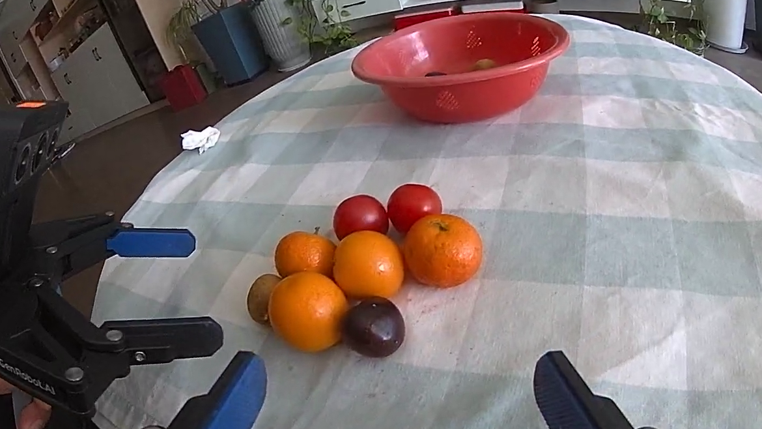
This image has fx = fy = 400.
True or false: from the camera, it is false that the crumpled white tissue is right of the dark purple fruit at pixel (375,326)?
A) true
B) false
A

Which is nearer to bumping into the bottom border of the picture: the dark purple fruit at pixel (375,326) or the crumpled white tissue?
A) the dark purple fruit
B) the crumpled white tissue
A

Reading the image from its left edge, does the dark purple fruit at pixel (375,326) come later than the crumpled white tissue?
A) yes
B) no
A

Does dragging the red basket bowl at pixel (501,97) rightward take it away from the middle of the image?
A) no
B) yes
B

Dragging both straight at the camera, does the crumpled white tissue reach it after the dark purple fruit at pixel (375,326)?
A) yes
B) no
A

